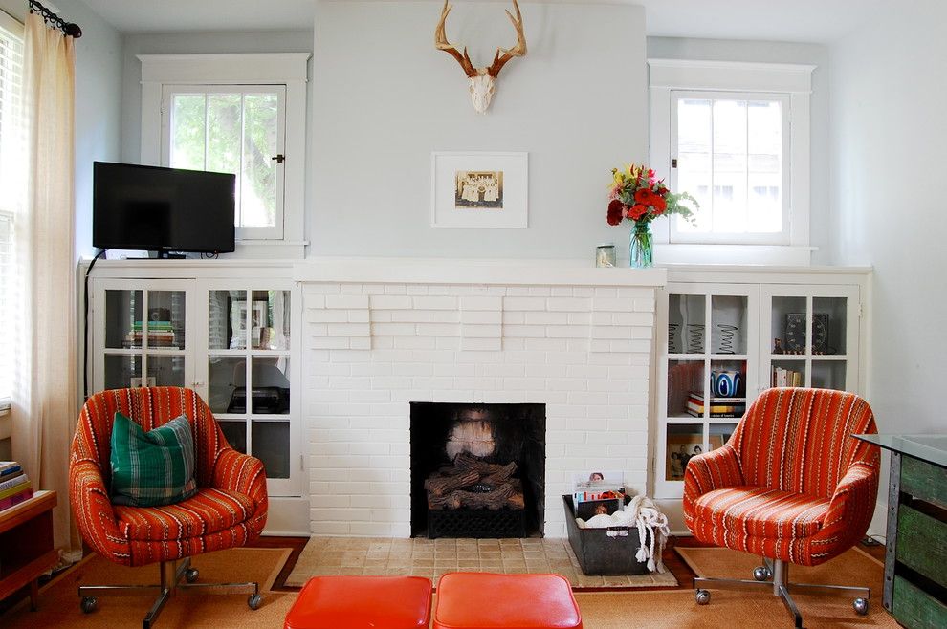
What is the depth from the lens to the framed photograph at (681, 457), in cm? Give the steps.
Opposite edges: (682, 432), (682, 480)
True size parallel to the image plane ≈ 26.0 cm
Apparent size = 480 − 432 = 48 px
Focal length ≈ 620 px
Distance = focal length × true size ÷ apparent size = 620 × 26.0 ÷ 48 = 335.8 cm
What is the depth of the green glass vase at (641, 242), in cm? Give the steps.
Opposite edges: (641, 222), (641, 268)
True size parallel to the image plane ≈ 23.2 cm
Apparent size = 268 − 222 = 46 px
Distance = focal length × true size ÷ apparent size = 620 × 23.2 ÷ 46 = 312.7 cm
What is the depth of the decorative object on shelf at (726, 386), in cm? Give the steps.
Opposite edges: (712, 384), (745, 384)
True size parallel to the image plane ≈ 17.9 cm
Apparent size = 745 − 712 = 33 px
Distance = focal length × true size ÷ apparent size = 620 × 17.9 ÷ 33 = 336.3 cm
